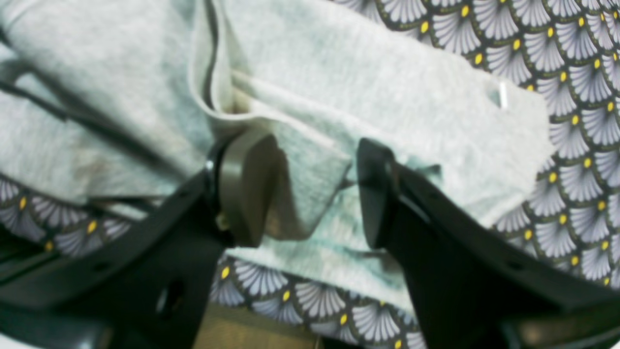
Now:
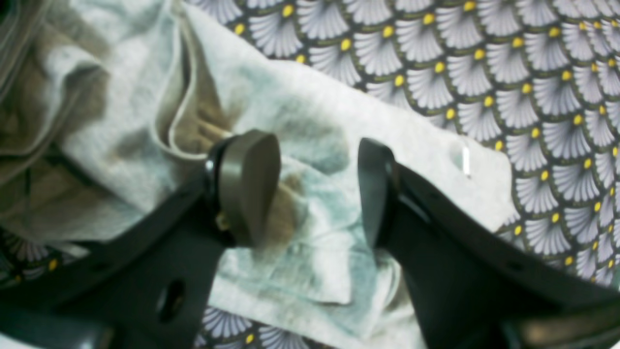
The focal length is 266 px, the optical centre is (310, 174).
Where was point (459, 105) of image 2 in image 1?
[487, 50]
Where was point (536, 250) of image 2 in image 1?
[571, 197]
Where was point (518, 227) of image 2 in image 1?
[553, 174]
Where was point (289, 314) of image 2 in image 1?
[327, 266]
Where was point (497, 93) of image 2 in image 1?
[525, 36]
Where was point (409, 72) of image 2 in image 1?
[435, 17]
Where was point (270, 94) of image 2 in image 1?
[304, 32]
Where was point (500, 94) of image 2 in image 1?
[528, 36]
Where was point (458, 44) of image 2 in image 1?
out of view
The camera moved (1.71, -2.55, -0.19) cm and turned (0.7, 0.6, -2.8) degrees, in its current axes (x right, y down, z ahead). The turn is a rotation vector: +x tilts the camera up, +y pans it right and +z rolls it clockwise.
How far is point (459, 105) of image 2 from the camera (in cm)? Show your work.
Match in image 1: (487, 50)
Lens distortion: small
Without the rotation = (487, 50) rotated by (-0.7, -0.6, 2.8) degrees = (488, 63)
Parallax in y = 63 - 105 = -42 px
Pixels from centre = 63 - 174 = -111 px
Depth = (focal length * move down - pixels from centre * move ahead) / parallax = (266 * (-2.55) - (-111) * (-0.19)) / (-42) = (-678.3 - 21.09) / (-42) = -699.39 / (-42) = 16.7 cm
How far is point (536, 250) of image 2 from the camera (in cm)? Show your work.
Match in image 1: (571, 197)
Lens distortion: small
Without the rotation = (571, 197) rotated by (-0.7, -0.6, 2.8) degrees = (564, 213)
Parallax in y = 213 - 250 = -37 px
Pixels from centre = 213 - 174 = 39 px
Depth = (focal length * move down - pixels from centre * move ahead) / parallax = (266 * (-2.55) - 39 * (-0.19)) / (-37) = (-678.3 - (-7.41)) / (-37) = -670.89 / (-37) = 18.1 cm
